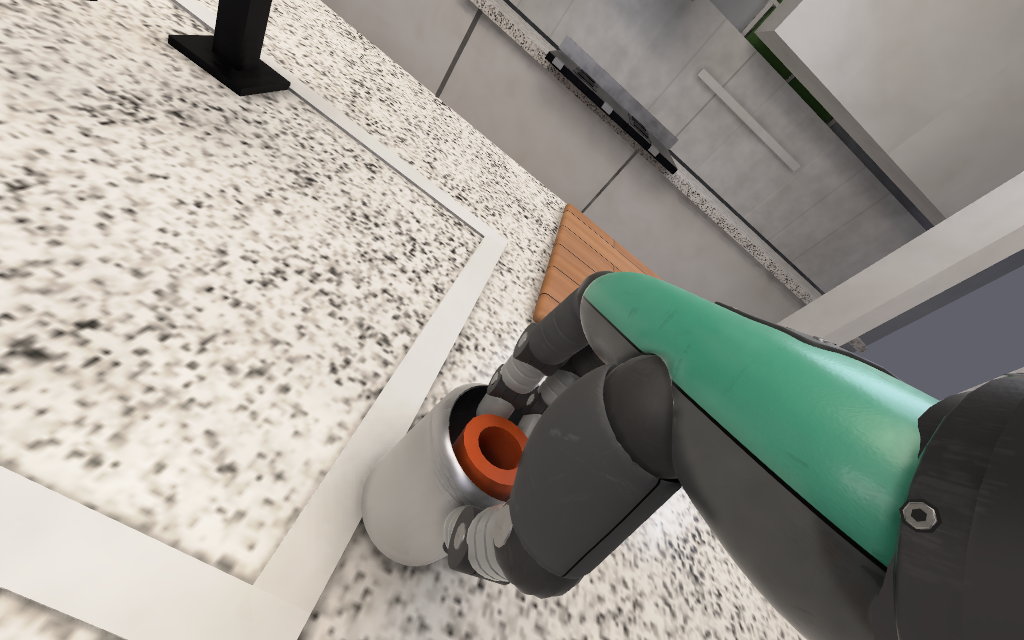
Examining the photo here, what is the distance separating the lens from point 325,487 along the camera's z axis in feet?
0.781

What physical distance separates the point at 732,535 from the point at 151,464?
262mm

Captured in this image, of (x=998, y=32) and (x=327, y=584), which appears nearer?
(x=327, y=584)

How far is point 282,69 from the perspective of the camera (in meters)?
0.498

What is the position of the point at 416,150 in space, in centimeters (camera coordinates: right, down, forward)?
(-14.3, -25.3, 58.7)

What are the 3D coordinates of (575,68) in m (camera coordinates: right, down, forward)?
(0.395, -1.563, 2.441)

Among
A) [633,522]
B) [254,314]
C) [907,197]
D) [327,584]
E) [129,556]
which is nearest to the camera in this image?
[633,522]

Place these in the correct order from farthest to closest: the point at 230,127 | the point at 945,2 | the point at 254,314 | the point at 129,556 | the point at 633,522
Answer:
the point at 945,2, the point at 230,127, the point at 254,314, the point at 129,556, the point at 633,522

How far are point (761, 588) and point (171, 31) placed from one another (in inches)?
25.46

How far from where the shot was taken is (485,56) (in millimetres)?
2468

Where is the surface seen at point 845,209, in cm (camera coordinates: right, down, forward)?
(262.4, -86.9, 308.9)

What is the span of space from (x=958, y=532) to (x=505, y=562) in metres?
0.098

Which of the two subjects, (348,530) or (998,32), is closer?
(348,530)

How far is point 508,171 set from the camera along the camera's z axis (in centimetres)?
76.0

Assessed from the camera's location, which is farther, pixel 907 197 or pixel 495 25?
pixel 907 197

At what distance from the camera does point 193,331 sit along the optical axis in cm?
25.2

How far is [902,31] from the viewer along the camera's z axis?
2094 mm

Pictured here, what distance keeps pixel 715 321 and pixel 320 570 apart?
0.236 meters

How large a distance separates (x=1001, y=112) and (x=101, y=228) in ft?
12.265

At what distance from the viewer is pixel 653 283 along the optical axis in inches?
4.90

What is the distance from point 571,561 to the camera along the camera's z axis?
104 millimetres

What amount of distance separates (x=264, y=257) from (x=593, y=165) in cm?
269.7

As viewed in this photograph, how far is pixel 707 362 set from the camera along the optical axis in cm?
8.3
